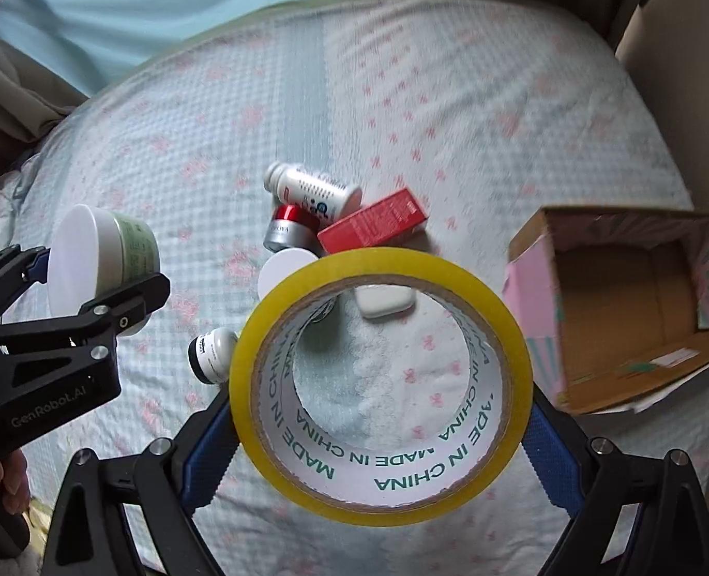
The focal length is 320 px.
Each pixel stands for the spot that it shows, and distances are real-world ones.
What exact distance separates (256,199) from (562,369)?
1.183 feet

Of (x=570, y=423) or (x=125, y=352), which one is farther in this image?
(x=125, y=352)

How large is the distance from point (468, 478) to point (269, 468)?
0.064m

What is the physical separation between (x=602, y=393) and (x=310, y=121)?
44.7 cm

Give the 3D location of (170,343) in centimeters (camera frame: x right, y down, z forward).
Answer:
(-22.8, 6.7, 34.1)

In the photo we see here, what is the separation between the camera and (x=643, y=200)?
0.950 feet

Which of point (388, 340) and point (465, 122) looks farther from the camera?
point (465, 122)

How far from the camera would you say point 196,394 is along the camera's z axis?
12.78 inches

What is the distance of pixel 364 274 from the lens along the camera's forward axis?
8.3 cm

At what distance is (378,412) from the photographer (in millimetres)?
301

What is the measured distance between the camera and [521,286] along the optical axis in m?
0.266

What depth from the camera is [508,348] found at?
8.2 centimetres

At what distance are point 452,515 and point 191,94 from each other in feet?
2.310

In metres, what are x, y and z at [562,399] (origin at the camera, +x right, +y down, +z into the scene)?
(0.159, 0.087, 0.196)

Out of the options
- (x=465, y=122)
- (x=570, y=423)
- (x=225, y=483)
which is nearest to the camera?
(x=570, y=423)

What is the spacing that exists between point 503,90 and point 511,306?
304 millimetres

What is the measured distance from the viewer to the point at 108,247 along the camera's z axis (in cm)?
11.1

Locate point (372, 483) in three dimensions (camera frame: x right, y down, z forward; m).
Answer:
(0.005, 0.068, 0.095)

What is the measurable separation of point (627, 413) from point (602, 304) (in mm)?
140

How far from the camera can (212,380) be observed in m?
0.291

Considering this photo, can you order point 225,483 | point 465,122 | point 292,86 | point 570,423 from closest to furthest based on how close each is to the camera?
point 570,423 → point 225,483 → point 465,122 → point 292,86

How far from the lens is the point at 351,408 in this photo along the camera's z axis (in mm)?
305

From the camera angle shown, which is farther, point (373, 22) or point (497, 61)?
point (373, 22)
